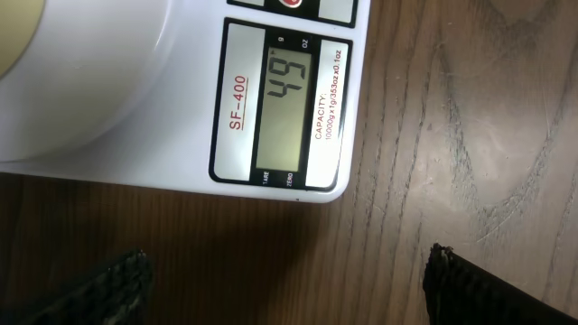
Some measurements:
What's the straight-line gap from fingertip to the scale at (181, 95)?
(1) 7.9 cm
(2) 14.6 cm
(1) 7.9 cm
